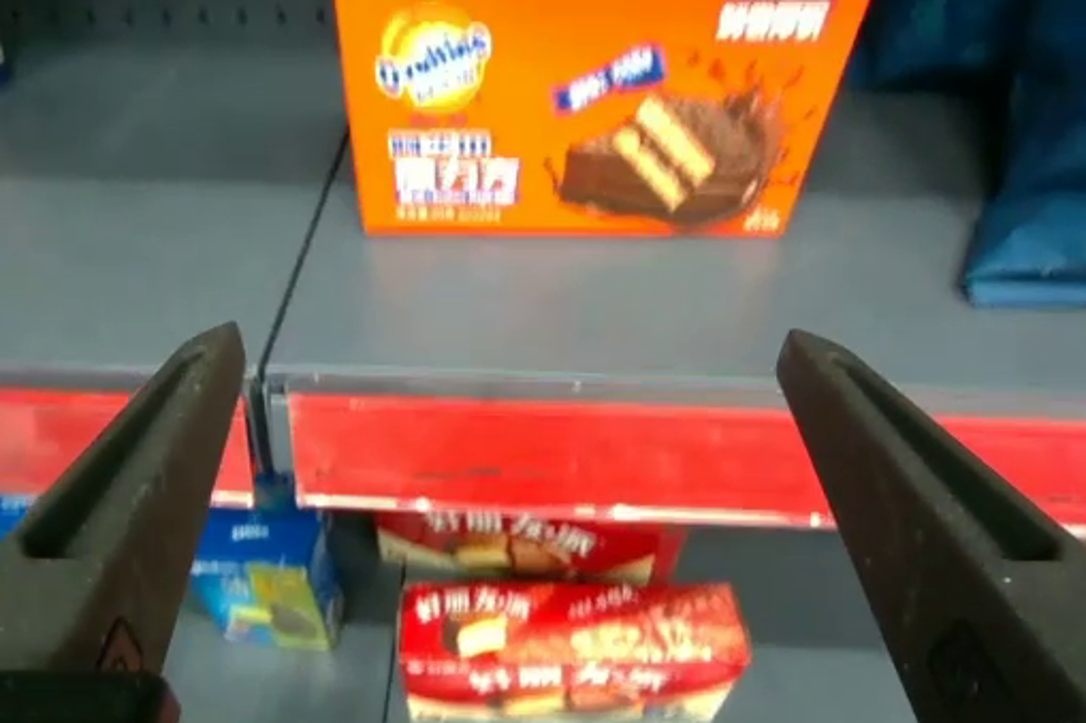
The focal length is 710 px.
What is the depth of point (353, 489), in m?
0.25
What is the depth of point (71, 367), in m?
0.25
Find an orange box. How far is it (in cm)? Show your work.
Pixel: (566, 107)
Edges: (348, 111), (826, 111)
Apparent size = 826 - 348 = 478 px
Real size ~ 18.5 cm
Depth = focal length * real size / apparent size = 710 * 18.5 / 478 = 27.5 cm
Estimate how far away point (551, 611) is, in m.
0.50
